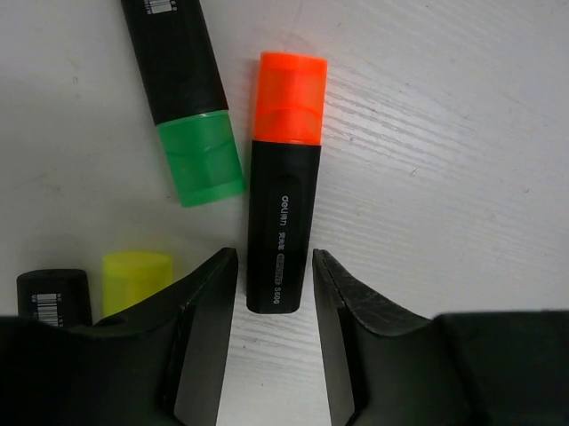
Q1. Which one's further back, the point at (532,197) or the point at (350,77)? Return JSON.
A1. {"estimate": "point at (532,197)"}

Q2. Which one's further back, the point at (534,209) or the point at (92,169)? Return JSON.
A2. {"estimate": "point at (534,209)"}

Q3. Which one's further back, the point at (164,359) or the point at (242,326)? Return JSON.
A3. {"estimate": "point at (242,326)"}

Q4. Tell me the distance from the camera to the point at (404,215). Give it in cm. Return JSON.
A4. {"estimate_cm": 16.6}

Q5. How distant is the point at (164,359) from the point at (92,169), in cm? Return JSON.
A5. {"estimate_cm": 10.0}

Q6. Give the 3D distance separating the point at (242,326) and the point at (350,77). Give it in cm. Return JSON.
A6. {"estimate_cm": 12.1}

